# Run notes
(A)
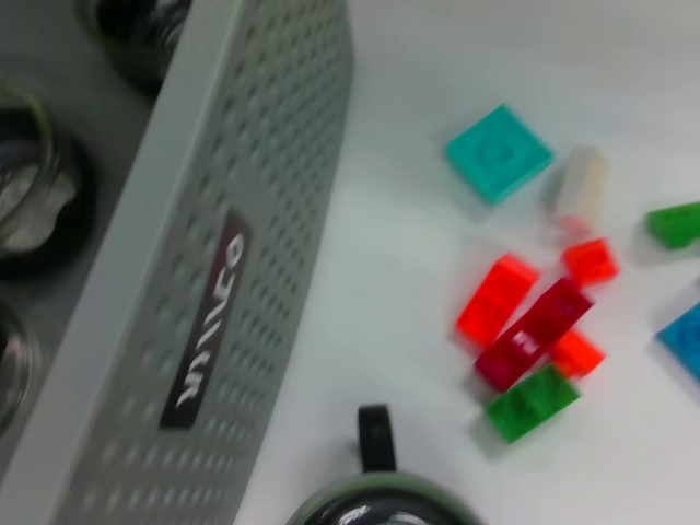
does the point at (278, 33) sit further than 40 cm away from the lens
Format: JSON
{"answer": false}
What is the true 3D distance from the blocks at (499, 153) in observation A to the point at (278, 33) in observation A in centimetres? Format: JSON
{"answer_cm": 13.3}
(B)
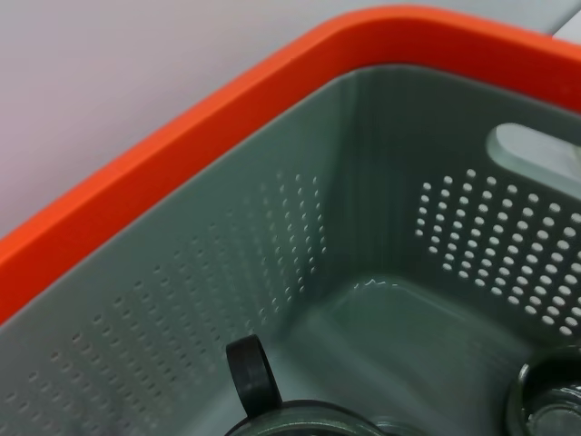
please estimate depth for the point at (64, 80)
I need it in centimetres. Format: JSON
{"answer_cm": 20.2}
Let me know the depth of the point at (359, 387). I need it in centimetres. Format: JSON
{"answer_cm": 32.5}
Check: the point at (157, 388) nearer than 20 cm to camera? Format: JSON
{"answer": false}
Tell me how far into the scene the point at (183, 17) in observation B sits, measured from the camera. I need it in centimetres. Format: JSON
{"answer_cm": 22.3}
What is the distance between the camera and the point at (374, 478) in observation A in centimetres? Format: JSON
{"answer_cm": 20.7}
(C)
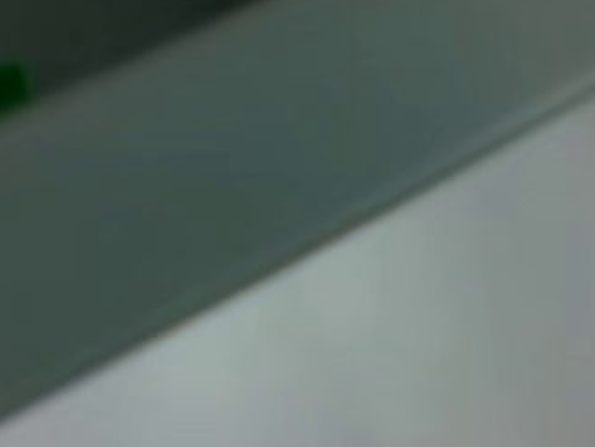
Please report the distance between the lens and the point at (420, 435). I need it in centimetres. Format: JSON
{"answer_cm": 21.8}
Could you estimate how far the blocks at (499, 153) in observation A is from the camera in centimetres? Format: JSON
{"answer_cm": 28.4}
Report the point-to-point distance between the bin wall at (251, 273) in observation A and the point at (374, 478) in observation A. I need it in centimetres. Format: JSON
{"answer_cm": 7.4}
